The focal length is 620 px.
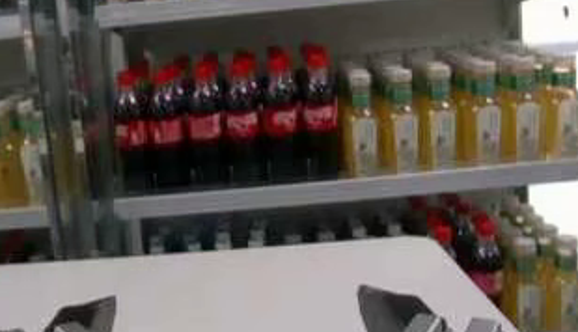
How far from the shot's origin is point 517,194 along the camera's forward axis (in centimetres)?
119.3

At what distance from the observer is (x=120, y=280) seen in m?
0.63

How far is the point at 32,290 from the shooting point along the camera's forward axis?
59.9 centimetres

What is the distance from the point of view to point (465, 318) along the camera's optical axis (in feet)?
1.85

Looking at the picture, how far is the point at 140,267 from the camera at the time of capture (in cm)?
67.3

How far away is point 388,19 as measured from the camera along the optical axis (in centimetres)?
113.9

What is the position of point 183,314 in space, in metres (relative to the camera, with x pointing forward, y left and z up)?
(0.550, 0.096, -0.134)

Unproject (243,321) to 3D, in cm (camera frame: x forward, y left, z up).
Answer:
(54.1, 4.1, -13.7)

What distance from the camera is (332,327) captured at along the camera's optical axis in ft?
1.75

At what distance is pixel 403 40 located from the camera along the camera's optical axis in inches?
45.27

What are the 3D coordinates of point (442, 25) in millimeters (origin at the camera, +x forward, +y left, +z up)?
(1151, -274, 253)

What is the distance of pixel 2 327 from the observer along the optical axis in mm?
508
